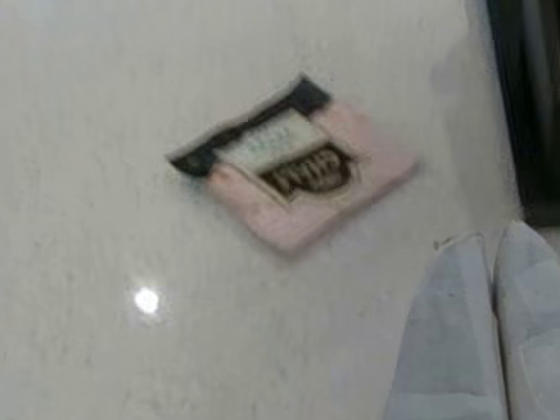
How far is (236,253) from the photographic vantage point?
37.5cm

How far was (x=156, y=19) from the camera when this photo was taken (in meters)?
0.524

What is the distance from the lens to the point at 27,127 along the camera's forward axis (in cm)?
46.7

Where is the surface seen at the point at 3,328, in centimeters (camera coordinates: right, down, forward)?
(-11.2, 5.0, 36.9)

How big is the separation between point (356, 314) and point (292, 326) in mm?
26

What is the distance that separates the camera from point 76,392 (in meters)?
0.337

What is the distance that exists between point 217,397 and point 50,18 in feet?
1.009

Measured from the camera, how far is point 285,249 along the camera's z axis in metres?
0.371

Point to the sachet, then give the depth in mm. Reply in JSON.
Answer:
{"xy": [294, 165], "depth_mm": 405}

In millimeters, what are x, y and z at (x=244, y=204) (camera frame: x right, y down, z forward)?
(-13, -2, 394)

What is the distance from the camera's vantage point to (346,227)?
14.71 inches

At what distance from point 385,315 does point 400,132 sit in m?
0.114

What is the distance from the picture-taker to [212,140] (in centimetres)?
42.6

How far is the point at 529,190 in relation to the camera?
13.68 inches

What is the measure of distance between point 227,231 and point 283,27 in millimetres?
160
